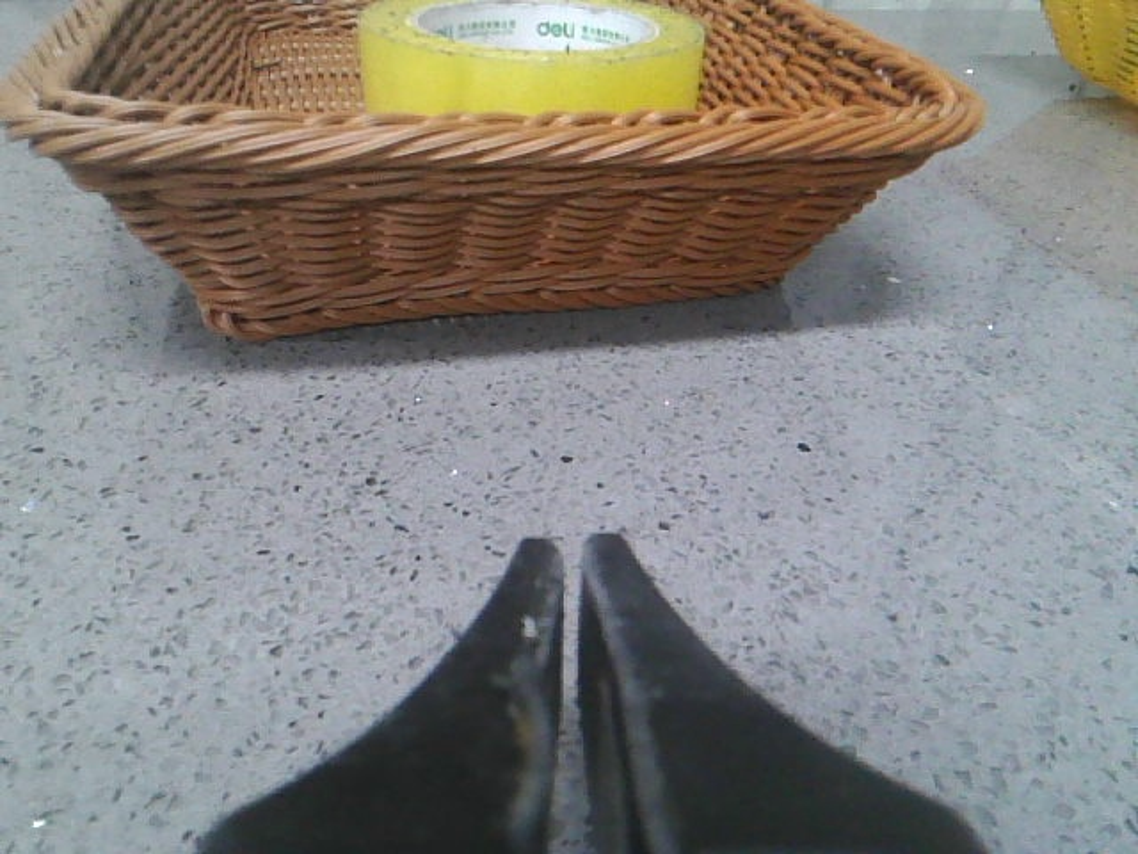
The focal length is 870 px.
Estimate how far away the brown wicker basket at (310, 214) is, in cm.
19.9
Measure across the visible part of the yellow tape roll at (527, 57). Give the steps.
Physical size: about 10.4 cm
Edges: (361, 56), (701, 56)
Size in the image = 701 - 361 = 340 px
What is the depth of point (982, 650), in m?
0.169
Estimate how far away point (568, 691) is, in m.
0.074
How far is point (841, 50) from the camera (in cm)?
28.6
